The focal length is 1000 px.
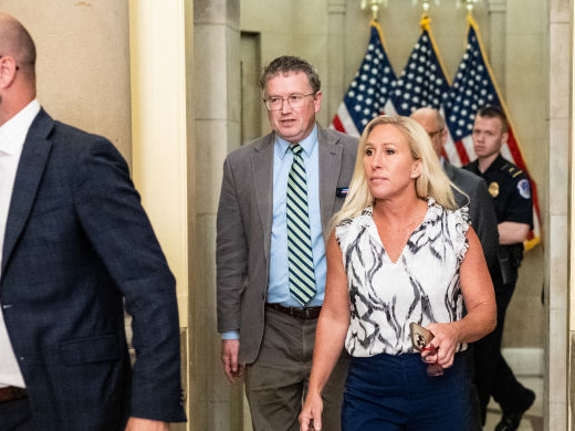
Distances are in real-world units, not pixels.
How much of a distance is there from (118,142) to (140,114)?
0.39 meters

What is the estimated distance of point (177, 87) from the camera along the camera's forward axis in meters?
3.80

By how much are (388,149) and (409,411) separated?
0.74 metres

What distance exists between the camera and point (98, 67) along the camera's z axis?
336 cm

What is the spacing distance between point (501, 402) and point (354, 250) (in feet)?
11.1

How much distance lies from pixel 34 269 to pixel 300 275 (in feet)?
5.24

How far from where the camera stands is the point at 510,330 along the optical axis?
25.8ft

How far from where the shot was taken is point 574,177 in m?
3.59

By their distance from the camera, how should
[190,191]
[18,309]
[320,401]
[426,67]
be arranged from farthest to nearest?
[426,67]
[190,191]
[320,401]
[18,309]

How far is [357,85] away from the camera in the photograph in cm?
773

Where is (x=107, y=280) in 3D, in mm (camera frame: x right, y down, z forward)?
(-394, 143, 2264)

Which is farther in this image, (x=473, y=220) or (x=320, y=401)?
(x=473, y=220)

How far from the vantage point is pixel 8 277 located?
2.15m

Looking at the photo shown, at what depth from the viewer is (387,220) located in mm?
2909

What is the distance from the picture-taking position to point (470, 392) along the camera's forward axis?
15.8 feet

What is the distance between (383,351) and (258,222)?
3.49 ft

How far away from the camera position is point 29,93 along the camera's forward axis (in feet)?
7.48

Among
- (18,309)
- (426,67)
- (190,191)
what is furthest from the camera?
(426,67)

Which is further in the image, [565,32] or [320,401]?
[565,32]

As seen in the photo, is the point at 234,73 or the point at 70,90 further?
the point at 234,73

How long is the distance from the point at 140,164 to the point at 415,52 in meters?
4.40

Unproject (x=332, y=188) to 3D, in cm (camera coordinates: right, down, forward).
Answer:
(17, -10, 369)

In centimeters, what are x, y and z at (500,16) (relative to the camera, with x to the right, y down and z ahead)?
(168, -158, 778)
